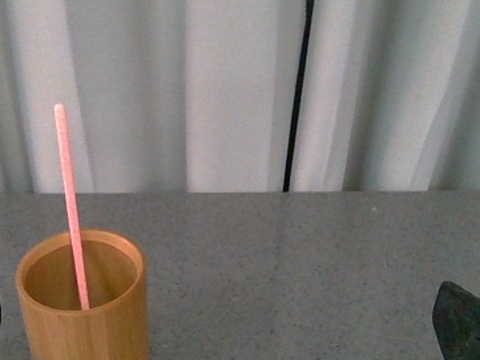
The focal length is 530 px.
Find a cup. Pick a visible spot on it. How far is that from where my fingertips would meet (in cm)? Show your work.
Where the fingertips would meet: pixel (204, 295), depth ≈ 10.0 cm
Cup: pixel (89, 352), depth ≈ 31.5 cm
Ahead = object depth − fingertip depth = 31.5 − 10.0 = 21.5 cm
Right of the fingertips ≈ -5.2 cm
Down from the fingertips ≈ 8.3 cm
Distance = √(ahead² + right² + down²) = √(21.5² + (-5.2)² + 8.3²) = 23.6 cm
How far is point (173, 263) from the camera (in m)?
0.538
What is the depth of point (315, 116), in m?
0.607
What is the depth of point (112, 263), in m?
0.372
